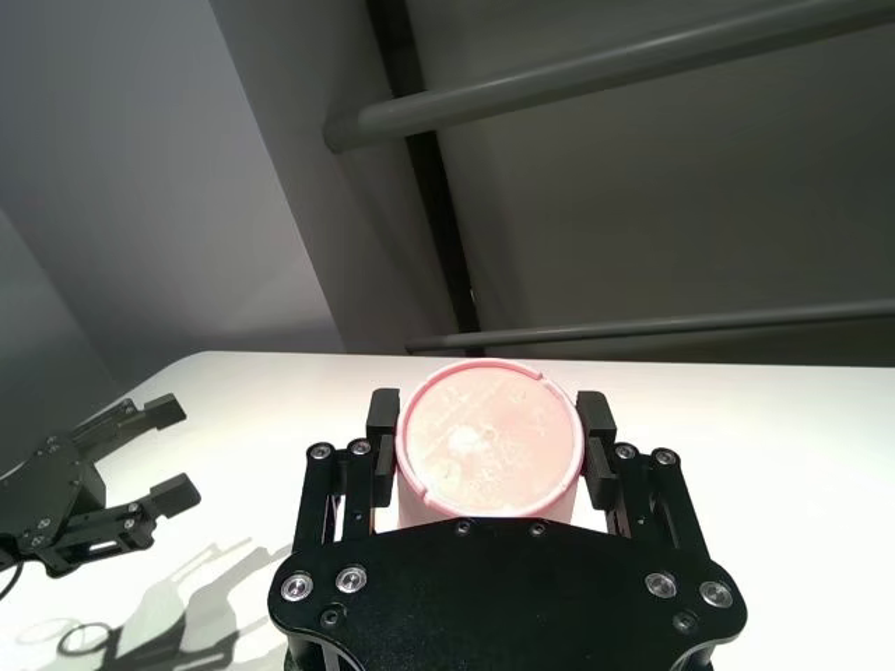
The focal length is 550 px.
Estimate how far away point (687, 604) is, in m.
0.104
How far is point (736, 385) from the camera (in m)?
0.439
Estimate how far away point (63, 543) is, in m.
0.264
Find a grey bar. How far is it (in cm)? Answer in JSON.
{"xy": [772, 27], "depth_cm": 55.2}
